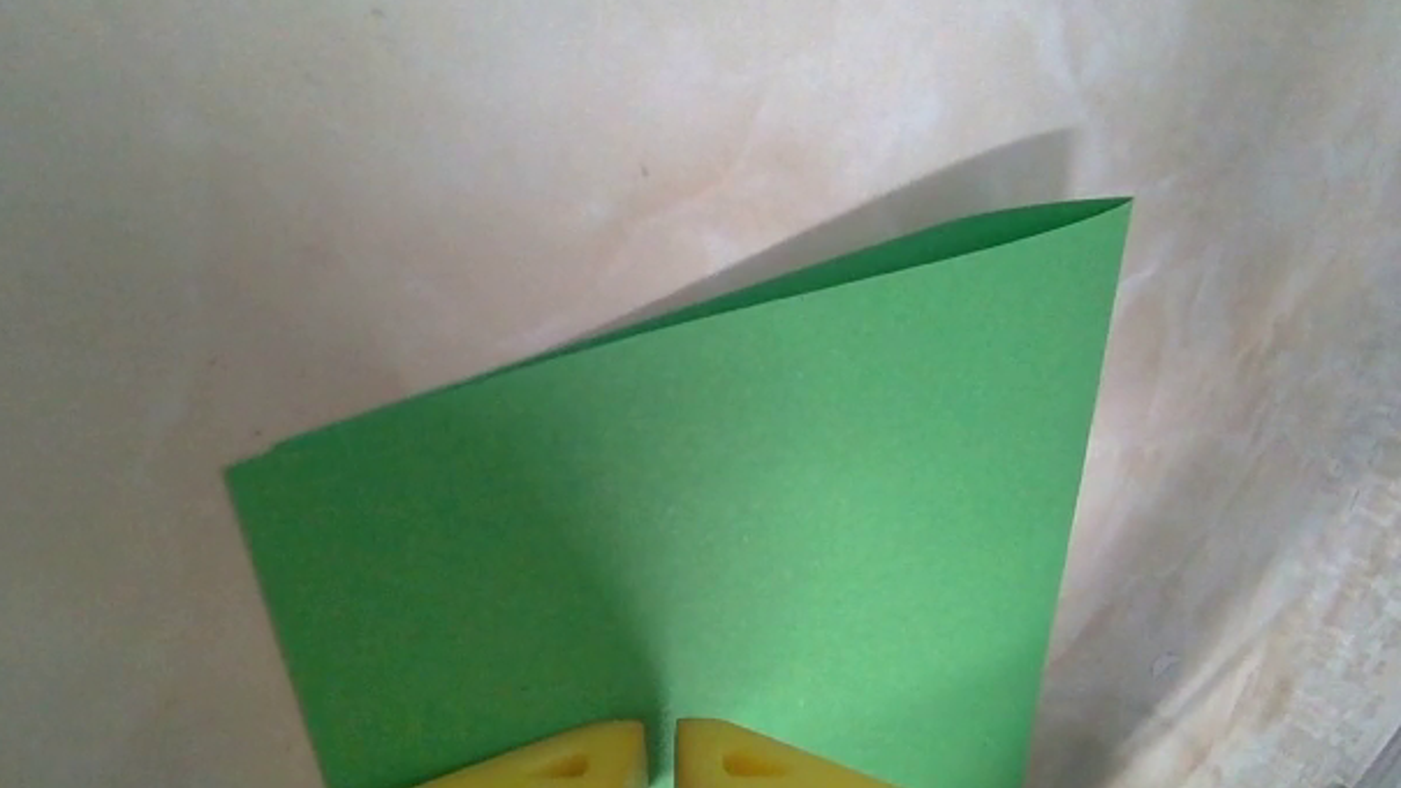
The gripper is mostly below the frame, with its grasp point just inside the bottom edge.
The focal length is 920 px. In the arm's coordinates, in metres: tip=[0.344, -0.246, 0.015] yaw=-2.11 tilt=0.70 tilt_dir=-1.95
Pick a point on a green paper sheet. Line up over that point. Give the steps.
Green paper sheet: at (776, 504)
Going straight down, the gripper lands at: (644, 755)
Gap right in the picture ≈ 0.014 m
Gap up in the picture ≈ 0.026 m
Picture right, in the arm's axes = (cos(yaw), sin(yaw)) = (cos(-2.11), sin(-2.11)) = (-0.513, -0.858)
Picture up, in the arm's axes = (-sin(yaw), cos(yaw)) = (0.858, -0.513)
Move = gap right × picture right + gap up × picture up = 0.014 × (-0.513, -0.858) + 0.026 × (0.858, -0.513) = (0.015, -0.025) m
Goal = tip + move = (0.344, -0.246) + (0.015, -0.025) = (0.359, -0.271) m
Distance to move = √(0.015² + (-0.025)²) = 0.029 m
Lined up already (within 0.02 m)? 0.029 ≥ 0.02, so no
